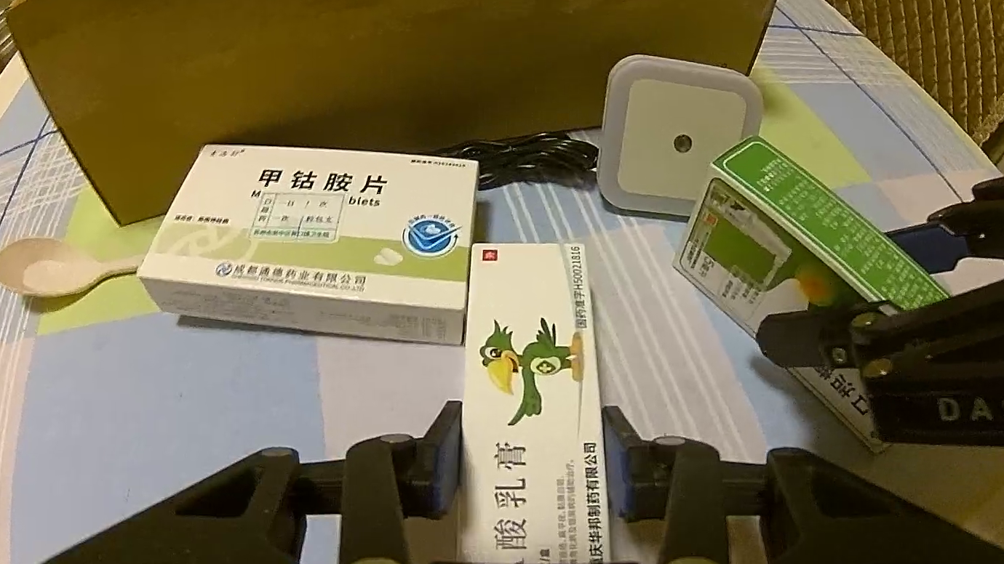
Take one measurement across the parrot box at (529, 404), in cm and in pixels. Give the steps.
True size ≈ 3.7 cm
Edge pixels: (463, 404), (600, 404)
Size in pixels = 600 - 463 = 137 px
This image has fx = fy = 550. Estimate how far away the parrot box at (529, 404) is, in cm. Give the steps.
Distance = focal length · true size / size in pixels = 550 · 3.7 / 137 = 14.9 cm
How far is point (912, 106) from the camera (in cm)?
32.3
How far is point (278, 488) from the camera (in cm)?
7.5
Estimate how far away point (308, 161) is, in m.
0.192
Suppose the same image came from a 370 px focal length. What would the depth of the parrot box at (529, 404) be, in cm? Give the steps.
Distance = focal length · true size / size in pixels = 370 · 3.7 / 137 = 10.0 cm
